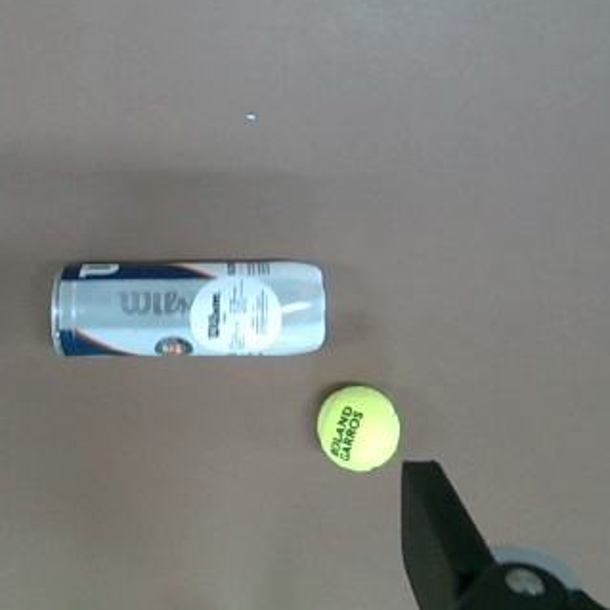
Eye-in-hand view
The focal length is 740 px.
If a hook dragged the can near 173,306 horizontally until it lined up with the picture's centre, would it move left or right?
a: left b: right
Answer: b
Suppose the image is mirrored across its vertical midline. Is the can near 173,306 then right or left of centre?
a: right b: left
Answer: a
